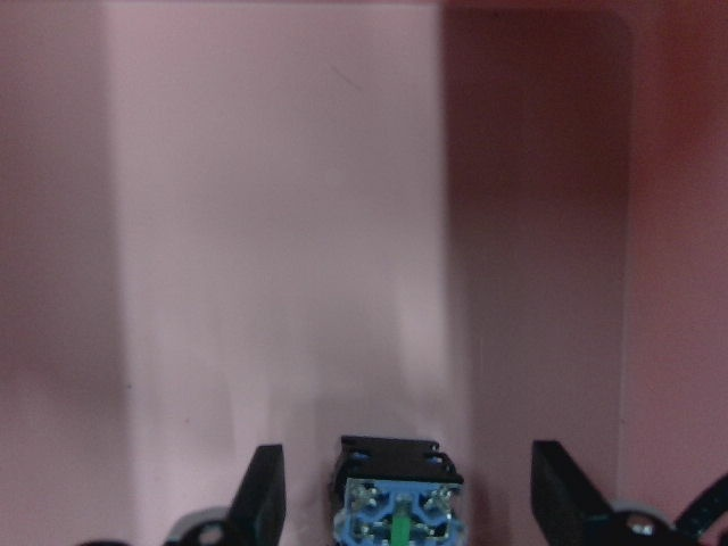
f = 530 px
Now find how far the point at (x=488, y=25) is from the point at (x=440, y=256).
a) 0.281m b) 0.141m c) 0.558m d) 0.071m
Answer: d)
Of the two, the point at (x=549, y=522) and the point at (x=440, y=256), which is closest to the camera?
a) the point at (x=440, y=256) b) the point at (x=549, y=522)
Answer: b)
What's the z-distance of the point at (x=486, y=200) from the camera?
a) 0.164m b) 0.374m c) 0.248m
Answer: a)
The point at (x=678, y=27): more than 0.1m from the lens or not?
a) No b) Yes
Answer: b)
